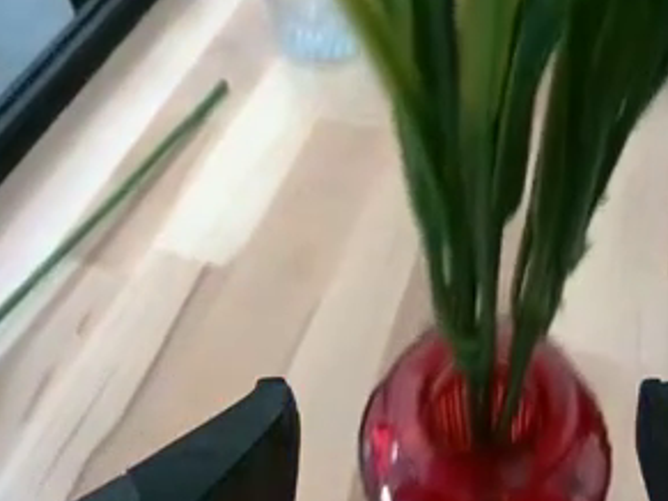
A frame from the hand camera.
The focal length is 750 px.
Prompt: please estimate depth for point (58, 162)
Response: 38.7 cm.

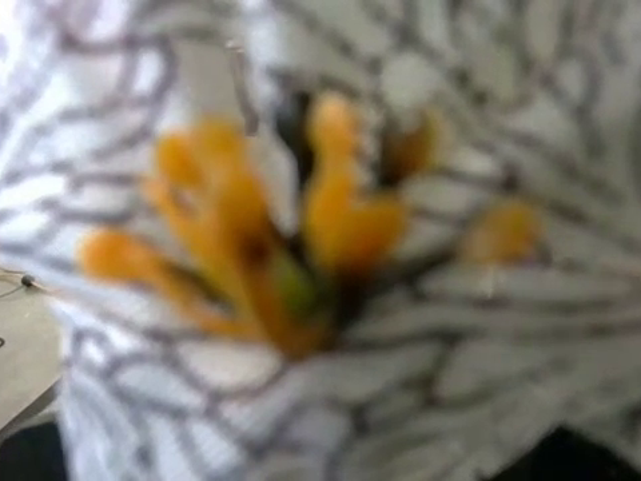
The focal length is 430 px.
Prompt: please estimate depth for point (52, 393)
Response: 159.1 cm.

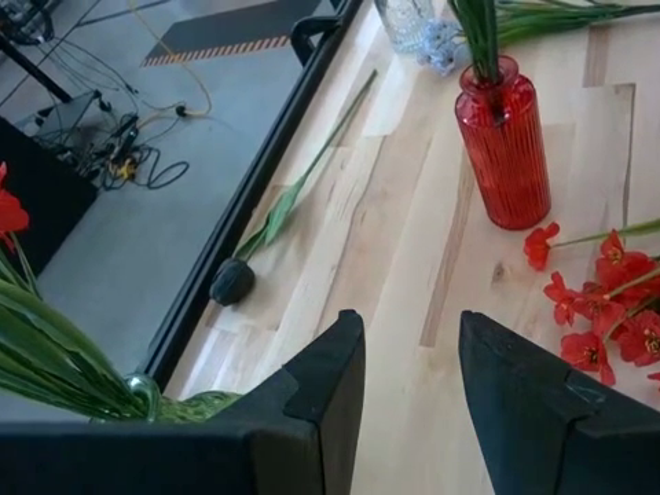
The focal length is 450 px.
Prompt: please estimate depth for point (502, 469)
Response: 7.7 cm.

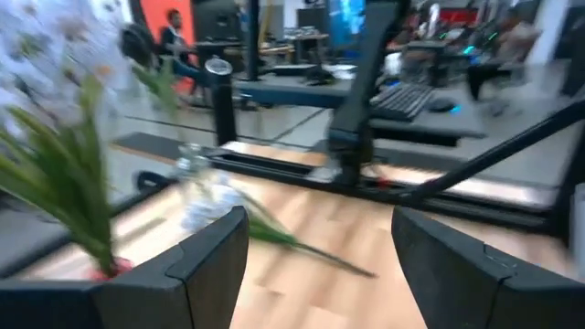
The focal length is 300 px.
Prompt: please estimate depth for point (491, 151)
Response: 47.8 cm.

